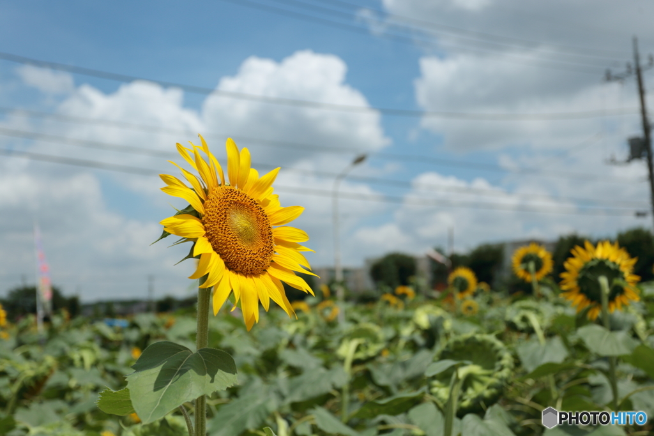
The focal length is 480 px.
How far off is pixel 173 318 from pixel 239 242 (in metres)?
5.73

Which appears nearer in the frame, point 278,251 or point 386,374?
point 278,251

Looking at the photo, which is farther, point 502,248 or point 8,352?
point 502,248

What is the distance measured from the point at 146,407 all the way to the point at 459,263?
127ft

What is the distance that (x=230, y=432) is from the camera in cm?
177

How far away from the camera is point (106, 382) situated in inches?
132

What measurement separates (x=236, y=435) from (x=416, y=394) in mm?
679

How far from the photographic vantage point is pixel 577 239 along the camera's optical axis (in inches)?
1200

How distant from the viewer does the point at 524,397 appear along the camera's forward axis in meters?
3.23

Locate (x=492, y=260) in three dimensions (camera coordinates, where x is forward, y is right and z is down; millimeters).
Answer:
(40219, 13950, 3562)

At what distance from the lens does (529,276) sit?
5.79 meters

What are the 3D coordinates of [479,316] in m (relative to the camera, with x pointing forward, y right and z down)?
(5.60, 1.80, 1.16)

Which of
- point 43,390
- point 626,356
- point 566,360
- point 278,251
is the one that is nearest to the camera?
point 278,251

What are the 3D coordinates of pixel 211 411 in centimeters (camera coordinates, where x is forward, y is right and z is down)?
(252, -61, 103)

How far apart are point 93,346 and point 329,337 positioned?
2.01 meters

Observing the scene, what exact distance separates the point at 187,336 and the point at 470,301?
462cm

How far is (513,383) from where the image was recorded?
2.68 meters

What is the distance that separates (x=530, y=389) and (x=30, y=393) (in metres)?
3.78

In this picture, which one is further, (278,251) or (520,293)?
(520,293)

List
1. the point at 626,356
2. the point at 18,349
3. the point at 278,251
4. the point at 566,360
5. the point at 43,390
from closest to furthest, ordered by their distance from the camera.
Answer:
the point at 278,251 → the point at 626,356 → the point at 566,360 → the point at 43,390 → the point at 18,349

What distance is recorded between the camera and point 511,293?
27.8m

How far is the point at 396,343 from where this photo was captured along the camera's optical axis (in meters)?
4.23

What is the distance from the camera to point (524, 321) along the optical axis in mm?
3189
